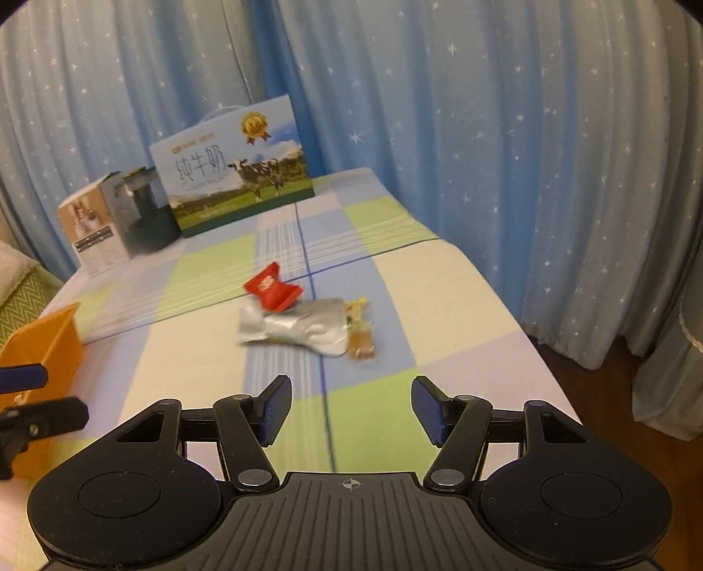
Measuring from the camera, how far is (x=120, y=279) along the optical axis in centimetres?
51.8

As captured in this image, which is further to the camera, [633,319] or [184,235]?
[633,319]

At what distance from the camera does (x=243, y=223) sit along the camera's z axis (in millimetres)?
576

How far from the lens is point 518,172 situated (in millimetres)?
721

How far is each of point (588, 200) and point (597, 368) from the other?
24.98 inches

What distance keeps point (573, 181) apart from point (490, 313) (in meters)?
0.74

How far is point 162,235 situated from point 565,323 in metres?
1.22

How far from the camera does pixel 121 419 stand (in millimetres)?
260

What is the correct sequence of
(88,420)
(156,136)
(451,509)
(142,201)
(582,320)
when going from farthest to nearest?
(582,320) > (156,136) > (142,201) > (88,420) > (451,509)

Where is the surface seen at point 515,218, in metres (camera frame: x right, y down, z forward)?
(0.452, -0.234, 0.804)

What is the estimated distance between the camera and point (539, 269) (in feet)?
3.08

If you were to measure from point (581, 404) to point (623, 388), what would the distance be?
8.60 inches

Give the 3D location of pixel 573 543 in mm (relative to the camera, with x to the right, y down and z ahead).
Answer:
(36, 39, 33)

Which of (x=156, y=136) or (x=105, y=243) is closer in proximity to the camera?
(x=105, y=243)

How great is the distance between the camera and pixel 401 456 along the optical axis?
19.9cm

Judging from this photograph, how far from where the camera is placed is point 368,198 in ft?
1.76

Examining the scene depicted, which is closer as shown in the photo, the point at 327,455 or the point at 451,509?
the point at 451,509

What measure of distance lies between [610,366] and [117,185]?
160.5 cm

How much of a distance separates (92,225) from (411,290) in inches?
25.43

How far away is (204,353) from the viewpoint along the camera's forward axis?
1.035 ft

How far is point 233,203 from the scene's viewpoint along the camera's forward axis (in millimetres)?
572

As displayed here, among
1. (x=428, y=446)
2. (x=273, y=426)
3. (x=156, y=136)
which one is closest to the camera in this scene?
(x=273, y=426)

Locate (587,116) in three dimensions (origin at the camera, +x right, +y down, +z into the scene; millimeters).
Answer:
(604, -480, 572)
